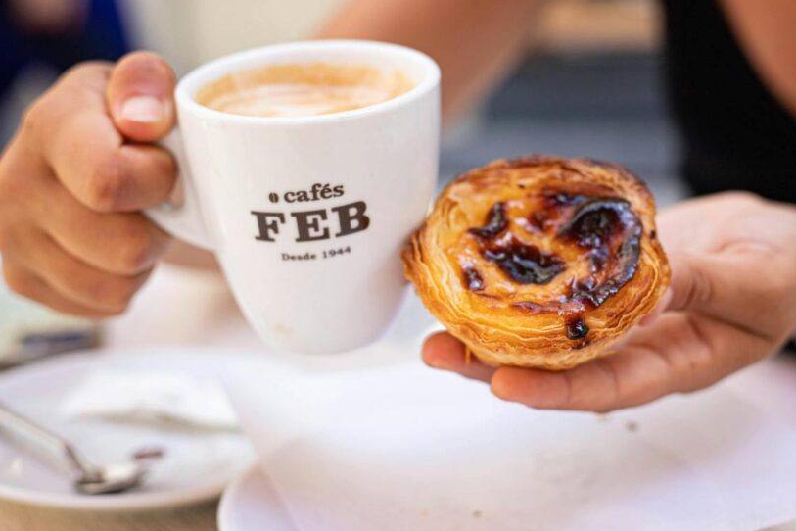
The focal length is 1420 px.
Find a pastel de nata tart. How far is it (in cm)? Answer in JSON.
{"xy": [539, 261], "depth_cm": 41.5}
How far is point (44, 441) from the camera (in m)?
0.466
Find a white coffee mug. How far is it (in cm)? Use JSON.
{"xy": [309, 197], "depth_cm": 39.6}
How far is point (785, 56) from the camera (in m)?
0.624
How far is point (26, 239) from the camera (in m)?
0.462
